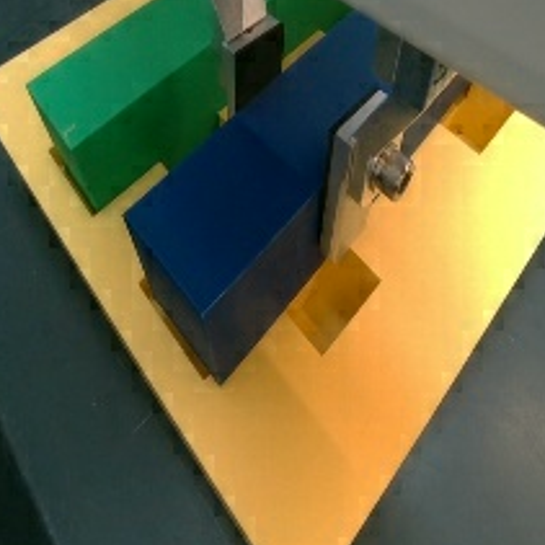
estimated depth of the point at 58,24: 28.6 cm
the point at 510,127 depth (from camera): 18.4 cm
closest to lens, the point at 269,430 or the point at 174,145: The point at 269,430
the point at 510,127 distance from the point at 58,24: 29.4 cm
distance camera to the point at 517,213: 16.4 cm
